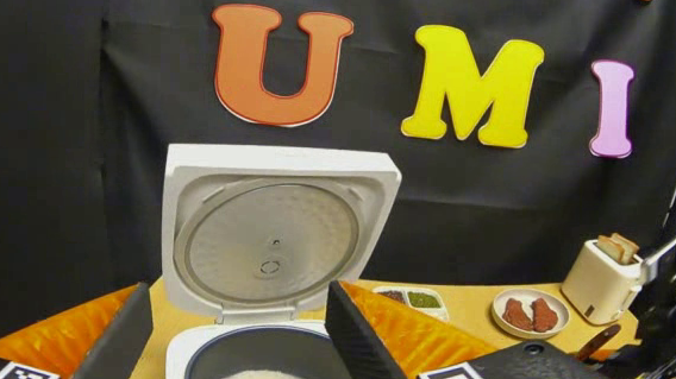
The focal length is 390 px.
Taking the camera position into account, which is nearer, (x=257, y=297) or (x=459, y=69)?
(x=257, y=297)

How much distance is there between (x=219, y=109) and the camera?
0.768 meters

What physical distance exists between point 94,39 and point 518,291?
1.129m

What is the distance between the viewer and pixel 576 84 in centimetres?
79.6

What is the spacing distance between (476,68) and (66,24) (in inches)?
35.28

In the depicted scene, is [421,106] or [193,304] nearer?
[193,304]

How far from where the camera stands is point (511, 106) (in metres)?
0.815

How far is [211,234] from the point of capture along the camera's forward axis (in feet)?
1.122

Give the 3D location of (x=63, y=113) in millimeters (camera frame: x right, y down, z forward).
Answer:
(-550, -158, 607)

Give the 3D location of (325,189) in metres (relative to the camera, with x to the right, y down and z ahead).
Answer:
(-0.011, 0.000, 0.353)

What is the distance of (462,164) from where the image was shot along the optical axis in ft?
2.807

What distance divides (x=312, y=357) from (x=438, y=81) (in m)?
0.665

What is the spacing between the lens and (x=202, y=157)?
0.967 ft

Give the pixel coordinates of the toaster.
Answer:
[601, 277]

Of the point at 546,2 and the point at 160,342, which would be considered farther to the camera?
the point at 546,2

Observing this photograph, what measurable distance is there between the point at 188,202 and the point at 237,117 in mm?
515

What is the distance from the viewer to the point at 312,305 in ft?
1.495

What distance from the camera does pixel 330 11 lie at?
73.6cm
